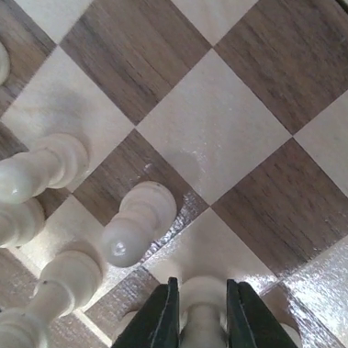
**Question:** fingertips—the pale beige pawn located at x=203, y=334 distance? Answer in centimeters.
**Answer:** 1.1

